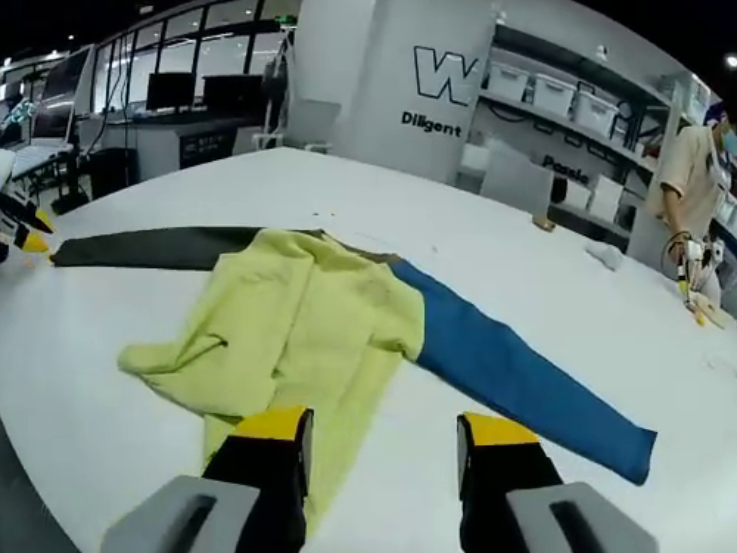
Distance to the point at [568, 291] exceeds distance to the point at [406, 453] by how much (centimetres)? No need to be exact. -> 31 cm
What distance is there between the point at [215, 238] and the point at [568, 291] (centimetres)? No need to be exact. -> 57 cm
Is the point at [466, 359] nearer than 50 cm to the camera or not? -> yes
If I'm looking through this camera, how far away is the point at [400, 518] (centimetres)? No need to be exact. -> 15 cm
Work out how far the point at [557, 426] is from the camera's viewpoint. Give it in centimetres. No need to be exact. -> 23 cm
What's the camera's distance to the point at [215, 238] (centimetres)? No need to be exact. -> 31 cm
